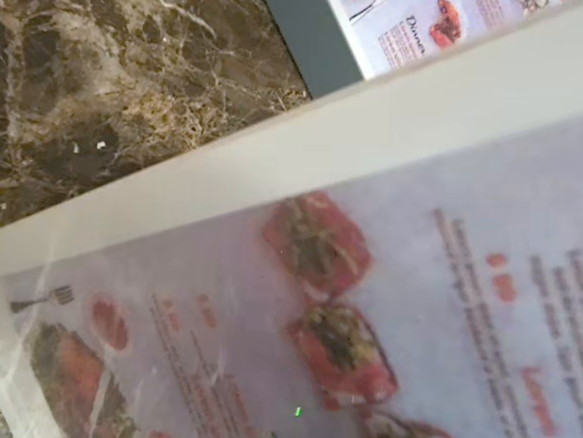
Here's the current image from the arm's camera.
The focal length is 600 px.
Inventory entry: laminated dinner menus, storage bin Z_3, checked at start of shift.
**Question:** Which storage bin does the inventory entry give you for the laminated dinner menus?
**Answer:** Bin Z_3

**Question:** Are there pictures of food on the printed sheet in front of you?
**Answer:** Yes, there are.

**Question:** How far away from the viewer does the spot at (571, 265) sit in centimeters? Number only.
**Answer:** 7.8

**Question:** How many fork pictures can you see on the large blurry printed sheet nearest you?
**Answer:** One fork

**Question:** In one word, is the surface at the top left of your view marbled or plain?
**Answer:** Marbled

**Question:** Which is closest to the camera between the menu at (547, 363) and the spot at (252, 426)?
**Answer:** menu at (547, 363)

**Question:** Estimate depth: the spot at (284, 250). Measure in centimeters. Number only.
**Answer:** 10.6

